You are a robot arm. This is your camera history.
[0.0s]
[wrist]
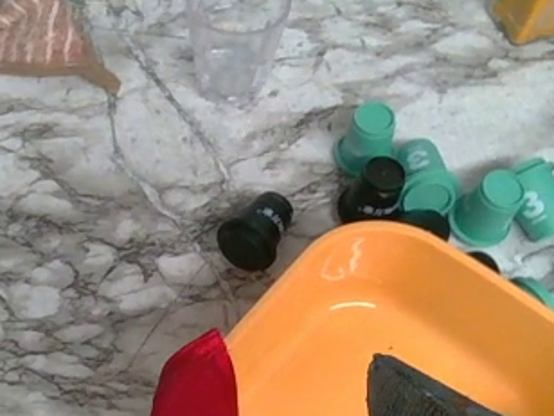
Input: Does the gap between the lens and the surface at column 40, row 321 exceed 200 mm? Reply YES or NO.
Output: YES
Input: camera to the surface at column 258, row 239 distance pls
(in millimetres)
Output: About 392 mm.
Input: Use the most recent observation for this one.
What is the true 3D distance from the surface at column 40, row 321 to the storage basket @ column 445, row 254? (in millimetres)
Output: Approximately 219 mm.
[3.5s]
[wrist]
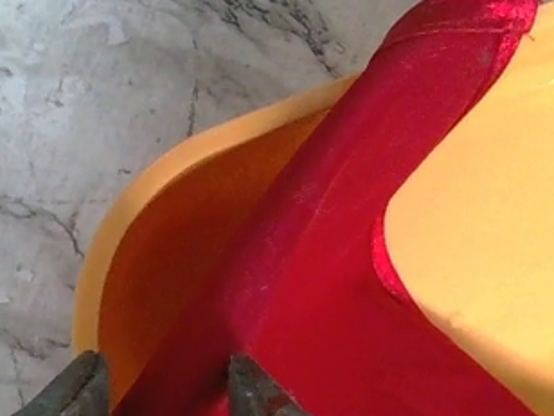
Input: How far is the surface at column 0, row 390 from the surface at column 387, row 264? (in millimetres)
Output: It's about 129 mm.
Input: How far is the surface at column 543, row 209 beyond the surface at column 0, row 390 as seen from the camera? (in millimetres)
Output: The surface at column 543, row 209 sits 60 mm further back.
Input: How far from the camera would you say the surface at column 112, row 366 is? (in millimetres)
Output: About 156 mm from the camera.
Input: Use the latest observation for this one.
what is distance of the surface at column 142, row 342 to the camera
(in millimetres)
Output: That's 173 mm.
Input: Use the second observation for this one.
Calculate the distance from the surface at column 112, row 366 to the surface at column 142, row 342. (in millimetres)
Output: Approximately 18 mm.
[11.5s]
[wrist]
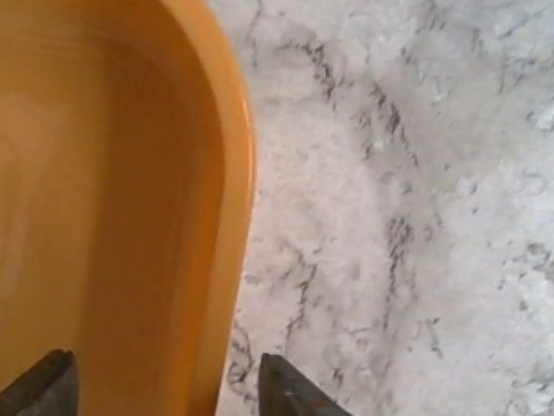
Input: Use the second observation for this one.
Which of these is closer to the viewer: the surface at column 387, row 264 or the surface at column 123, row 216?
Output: Going with the surface at column 123, row 216.
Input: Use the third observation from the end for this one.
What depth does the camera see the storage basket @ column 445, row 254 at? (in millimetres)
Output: Somewhere near 361 mm.
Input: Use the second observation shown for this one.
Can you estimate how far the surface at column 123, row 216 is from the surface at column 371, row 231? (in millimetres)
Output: About 94 mm.
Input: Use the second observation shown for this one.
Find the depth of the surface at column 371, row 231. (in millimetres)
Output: I'd estimate 222 mm.
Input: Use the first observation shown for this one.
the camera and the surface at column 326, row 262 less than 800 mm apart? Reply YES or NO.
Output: YES
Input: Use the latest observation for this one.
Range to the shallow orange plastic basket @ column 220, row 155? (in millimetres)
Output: The camera is 130 mm from the shallow orange plastic basket @ column 220, row 155.
